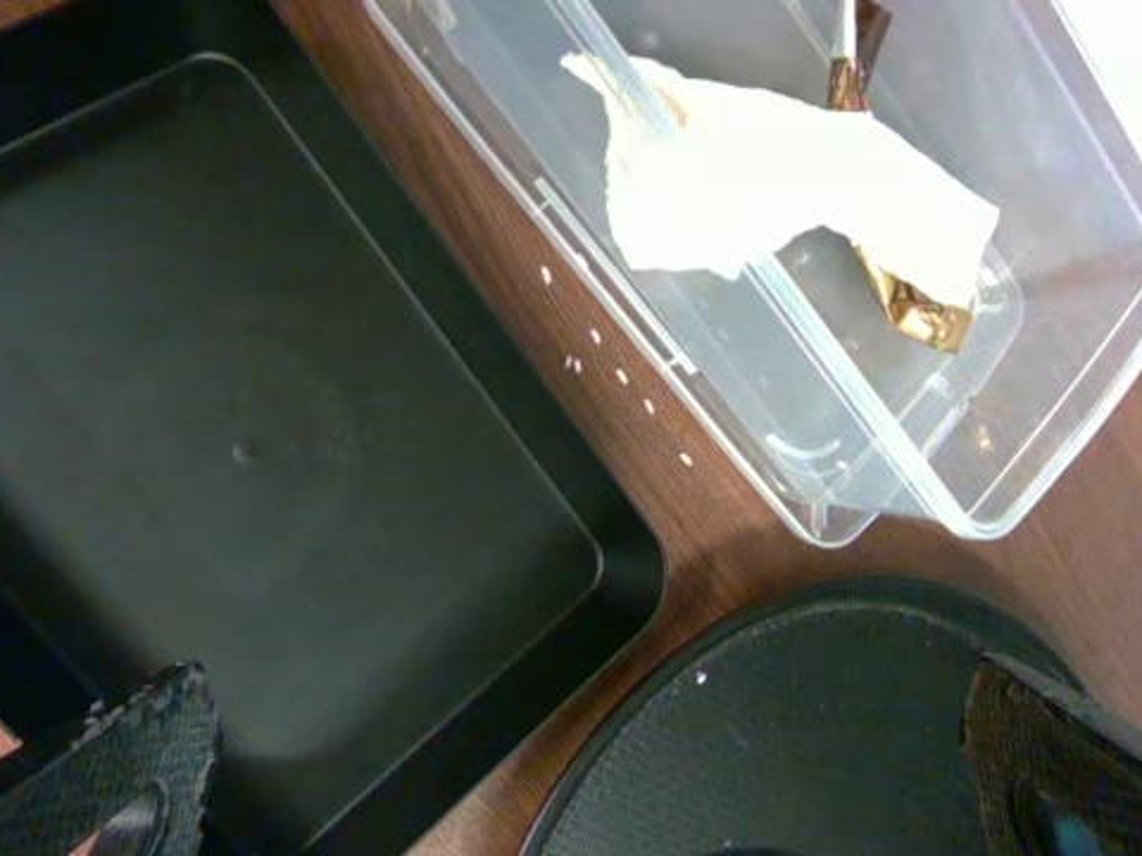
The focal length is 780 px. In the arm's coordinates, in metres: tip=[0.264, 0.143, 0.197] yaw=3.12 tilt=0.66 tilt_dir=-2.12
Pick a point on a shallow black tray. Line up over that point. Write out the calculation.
Shallow black tray: pixel (210, 450)
Going straight down, the gripper lands at: (391, 569)
Error right in the picture: about -0.064 m
Error up in the picture: about 0.042 m
Picture right, in the arm's axes = (cos(yaw), sin(yaw)) = (cos(3.12), sin(3.12)) = (-1.000, 0.022)
Picture up, in the arm's axes = (-sin(yaw), cos(yaw)) = (-0.022, -1.000)
Move = error right * picture right + error up * picture up = -0.064 * (-1.000, 0.022) + 0.042 * (-0.022, -1.000) = (0.063, -0.043) m
New position = tip + move = (0.264, 0.143) + (0.063, -0.043) = (0.327, 0.100) m
Distance to move = sqrt(0.063^2 + (-0.043)^2) = 0.076 m
Lined up to begin with (within 0.02 m)? 0.076 >= 0.02, so no
